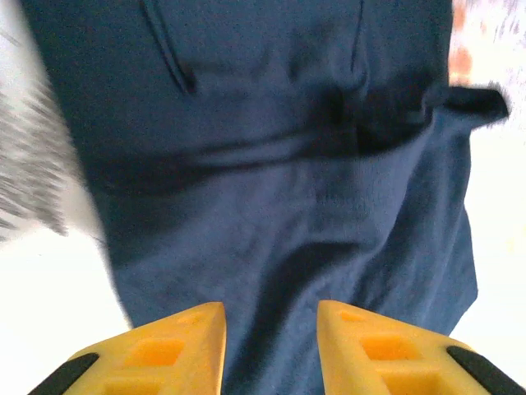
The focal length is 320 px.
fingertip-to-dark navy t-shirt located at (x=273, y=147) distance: 8.6 centimetres
